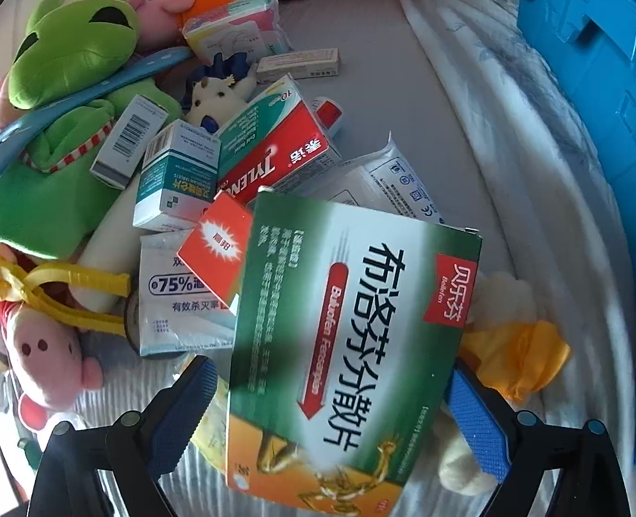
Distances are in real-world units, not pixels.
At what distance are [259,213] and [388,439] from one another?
3.81 inches

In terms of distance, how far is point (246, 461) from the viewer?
96 millimetres

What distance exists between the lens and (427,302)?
3.55 inches

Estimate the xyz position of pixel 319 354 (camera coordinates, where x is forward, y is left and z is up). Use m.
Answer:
(0.094, 0.000, -0.033)

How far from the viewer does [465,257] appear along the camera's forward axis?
3.48 inches

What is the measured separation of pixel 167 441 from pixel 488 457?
0.311 ft

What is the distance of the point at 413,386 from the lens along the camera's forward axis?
0.090 m

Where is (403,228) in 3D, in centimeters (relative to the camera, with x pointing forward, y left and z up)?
(9.1, -2.8, 1.0)

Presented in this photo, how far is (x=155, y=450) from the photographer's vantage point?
53 millimetres

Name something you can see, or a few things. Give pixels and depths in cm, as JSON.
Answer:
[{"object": "green medicine box", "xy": [348, 354], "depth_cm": 9.3}]

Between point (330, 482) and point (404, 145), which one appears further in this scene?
point (404, 145)

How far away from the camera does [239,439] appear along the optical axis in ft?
0.317

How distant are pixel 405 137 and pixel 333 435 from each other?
19.2cm

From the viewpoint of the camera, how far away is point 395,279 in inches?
3.60

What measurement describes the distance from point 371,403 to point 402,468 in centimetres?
3.7

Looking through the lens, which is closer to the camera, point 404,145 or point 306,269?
point 306,269

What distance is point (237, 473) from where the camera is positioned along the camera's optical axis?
0.317 feet
